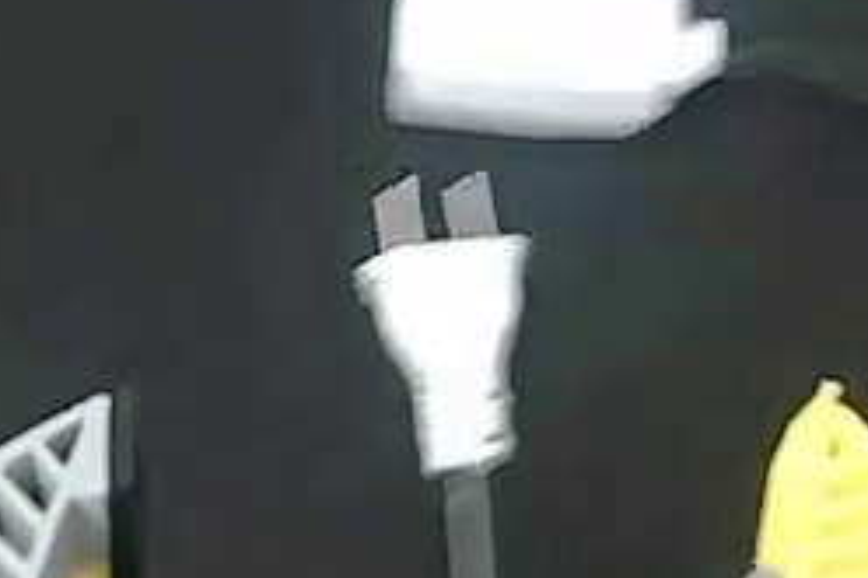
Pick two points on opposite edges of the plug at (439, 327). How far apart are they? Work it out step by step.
True span ≈ 2.3 cm
Opposite edges: (376, 327), (516, 327)
Span in pixels = 516 - 376 = 140 px
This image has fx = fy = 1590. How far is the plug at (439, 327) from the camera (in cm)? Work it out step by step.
Distance = focal length * true span / span in pixels = 1590 * 2.3 / 140 = 26.1 cm
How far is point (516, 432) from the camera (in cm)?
25.6
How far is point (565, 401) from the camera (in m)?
0.26
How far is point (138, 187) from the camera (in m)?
0.28
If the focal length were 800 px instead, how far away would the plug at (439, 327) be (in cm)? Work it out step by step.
Distance = focal length * true span / span in pixels = 800 * 2.3 / 140 = 13.1 cm
